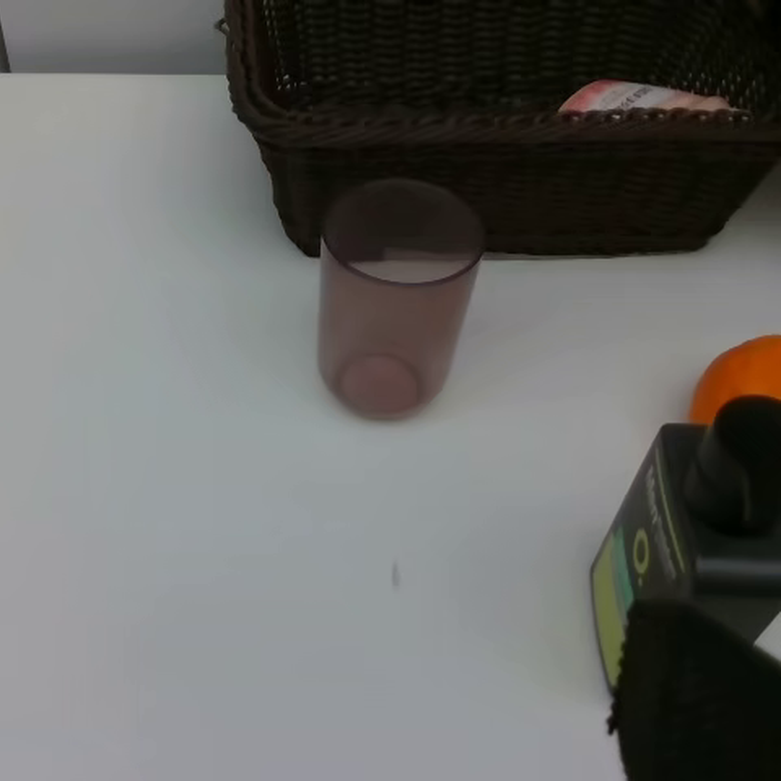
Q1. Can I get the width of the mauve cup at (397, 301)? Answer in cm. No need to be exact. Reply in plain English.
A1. The span of the mauve cup at (397, 301) from edge to edge is 6 cm.

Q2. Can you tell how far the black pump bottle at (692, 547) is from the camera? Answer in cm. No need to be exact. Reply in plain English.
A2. Looking through the camera, the black pump bottle at (692, 547) is about 31 cm away.

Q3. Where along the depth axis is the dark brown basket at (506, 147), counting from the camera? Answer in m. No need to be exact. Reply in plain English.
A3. The dark brown basket at (506, 147) has a depth from the camera of 0.47 m.

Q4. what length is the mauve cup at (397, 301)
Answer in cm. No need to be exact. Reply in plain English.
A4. The longest measurement of the mauve cup at (397, 301) is around 11 cm.

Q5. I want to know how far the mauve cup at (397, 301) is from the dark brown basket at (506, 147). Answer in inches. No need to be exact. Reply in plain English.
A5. The dark brown basket at (506, 147) lies at a distance from the mauve cup at (397, 301) of about 5 in.

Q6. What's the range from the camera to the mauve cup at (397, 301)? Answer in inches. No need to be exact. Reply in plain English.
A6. The camera is separated from the mauve cup at (397, 301) by 16 in.

